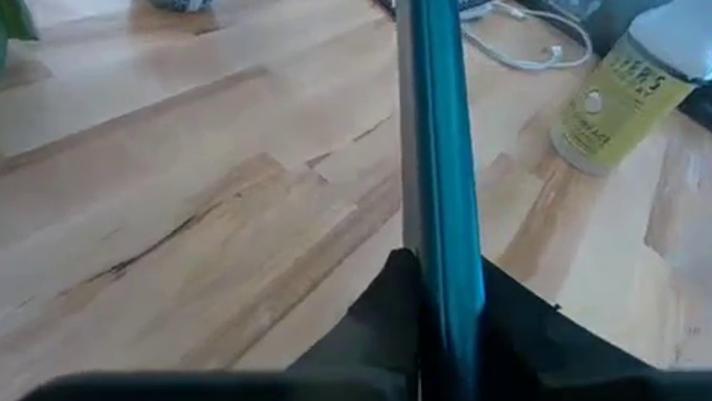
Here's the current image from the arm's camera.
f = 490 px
[request] Compute the depth of the surface at (168,153) in camera coordinates.
[reply] 11.4 in
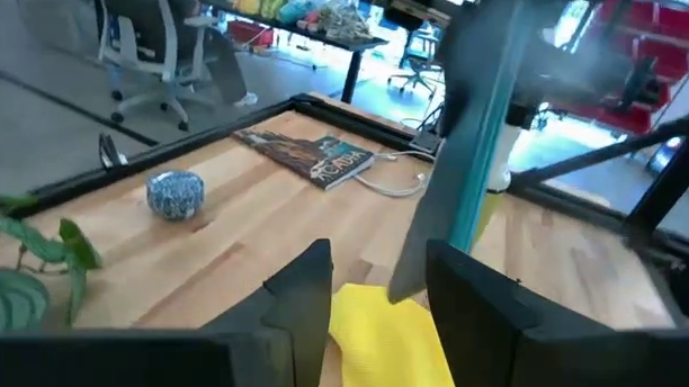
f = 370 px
[request] Compute the depth of the surface at (473,326) in camera coordinates.
[reply] 2.9 in
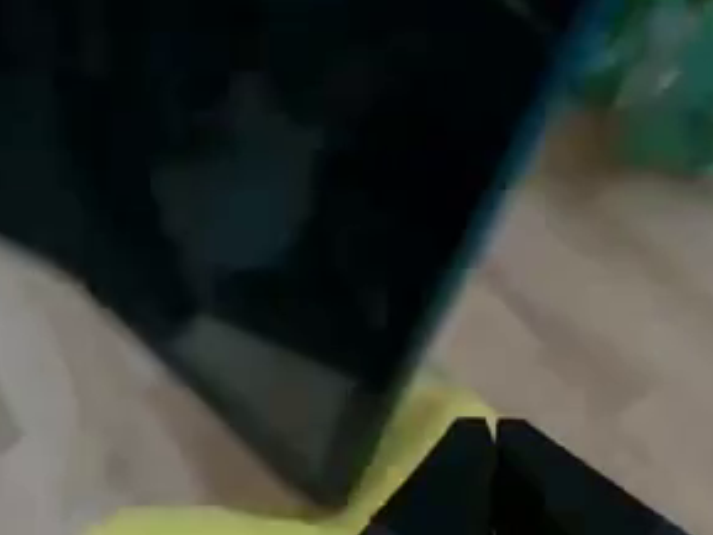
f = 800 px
[request] Compute the depth of the surface at (112,472) in camera coordinates.
[reply] 14.2 in
